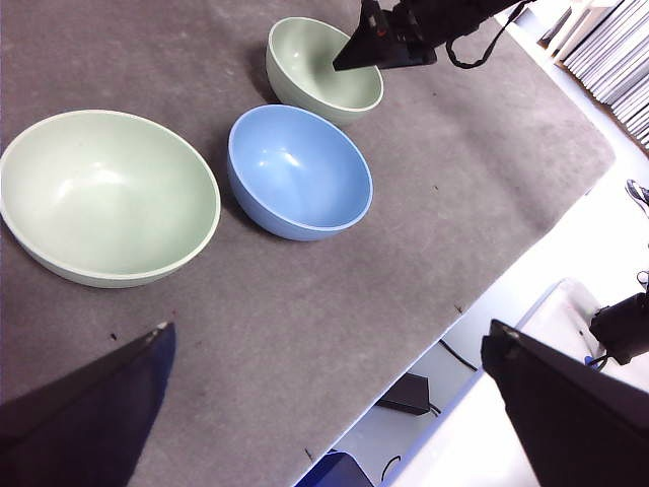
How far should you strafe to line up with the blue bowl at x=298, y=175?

3.3 centimetres to the left.

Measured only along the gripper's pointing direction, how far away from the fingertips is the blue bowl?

About 34.0 centimetres.

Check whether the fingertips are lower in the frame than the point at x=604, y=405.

No.

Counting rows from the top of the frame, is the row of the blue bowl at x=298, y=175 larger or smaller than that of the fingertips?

Smaller.

